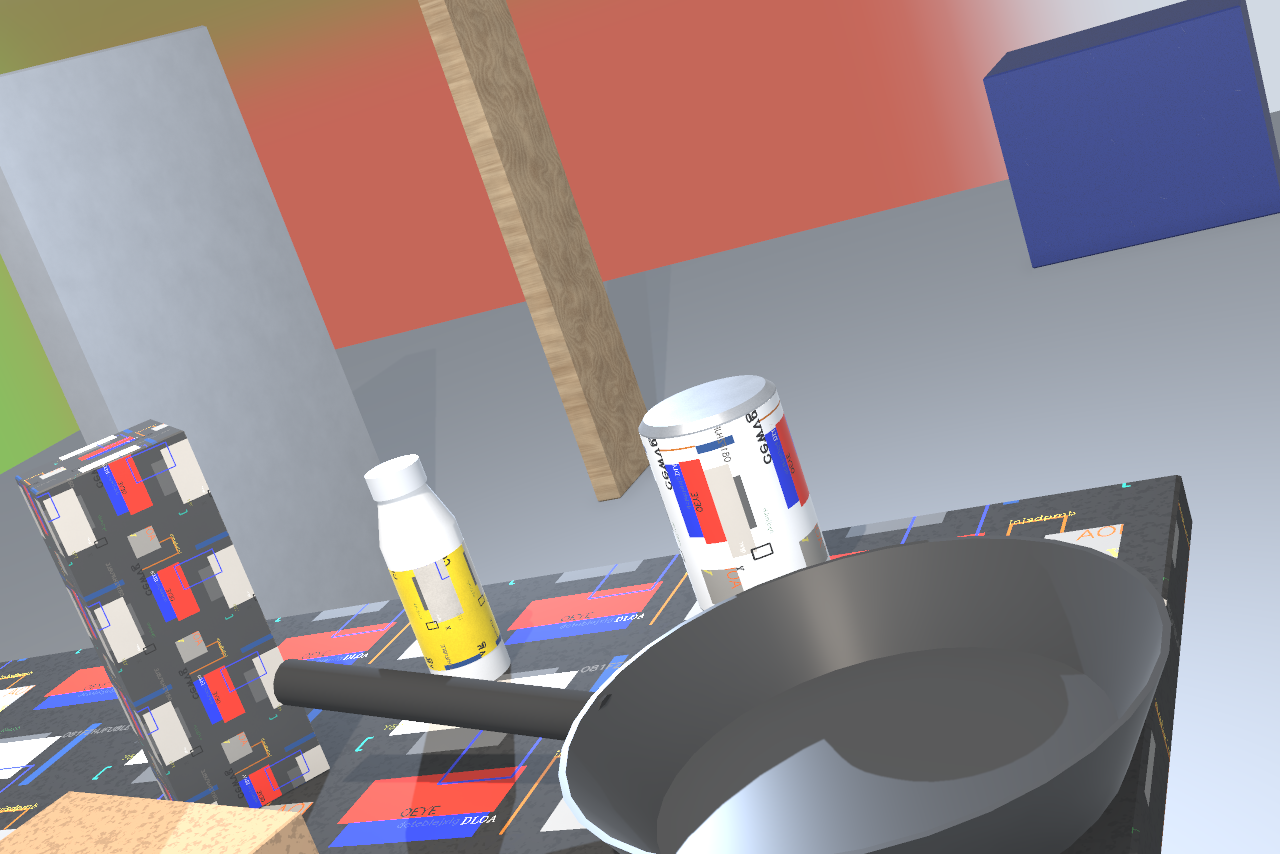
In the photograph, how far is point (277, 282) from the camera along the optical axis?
8.827 ft

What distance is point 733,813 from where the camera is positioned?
23.84 inches

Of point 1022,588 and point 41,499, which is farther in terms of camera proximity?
point 41,499

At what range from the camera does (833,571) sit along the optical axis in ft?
2.30

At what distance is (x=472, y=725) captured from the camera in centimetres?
67.4

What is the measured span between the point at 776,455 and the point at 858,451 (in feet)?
7.25

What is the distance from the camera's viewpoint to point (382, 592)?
279.9 cm

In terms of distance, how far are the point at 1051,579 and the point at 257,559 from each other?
2042mm

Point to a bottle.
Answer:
[435,574]

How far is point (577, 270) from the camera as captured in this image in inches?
124.43

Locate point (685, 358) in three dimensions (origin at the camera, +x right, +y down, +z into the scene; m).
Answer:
(0.122, -0.184, 4.102)

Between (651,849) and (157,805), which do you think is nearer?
(651,849)

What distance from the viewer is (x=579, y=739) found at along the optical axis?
0.62 m

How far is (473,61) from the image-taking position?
9.617 feet

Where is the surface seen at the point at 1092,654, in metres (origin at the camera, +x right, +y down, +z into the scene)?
(0.182, 0.092, 0.615)

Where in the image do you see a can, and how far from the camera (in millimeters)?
(732,486), 759 millimeters

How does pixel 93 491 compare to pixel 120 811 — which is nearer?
pixel 120 811

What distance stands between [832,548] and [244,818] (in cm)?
36.5

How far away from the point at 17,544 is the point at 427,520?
4251 mm
